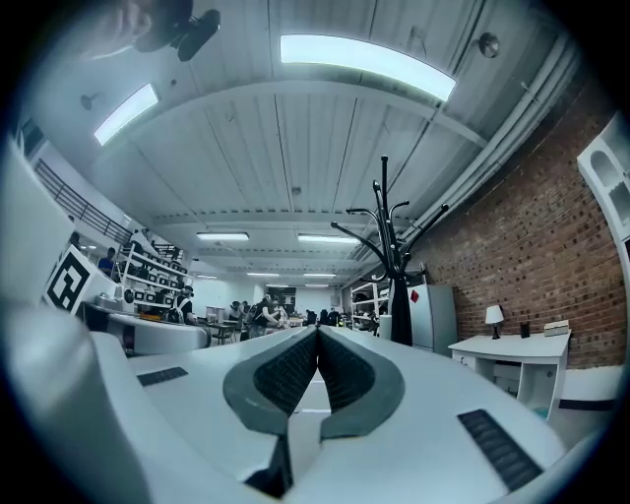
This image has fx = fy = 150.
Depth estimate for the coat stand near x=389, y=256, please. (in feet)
1.4 ft.
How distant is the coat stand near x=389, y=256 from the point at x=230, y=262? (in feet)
17.0 ft.
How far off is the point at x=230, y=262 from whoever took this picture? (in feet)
14.9 ft.
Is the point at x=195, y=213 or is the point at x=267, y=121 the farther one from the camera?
The point at x=195, y=213.
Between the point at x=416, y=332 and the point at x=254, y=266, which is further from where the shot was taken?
The point at x=254, y=266.
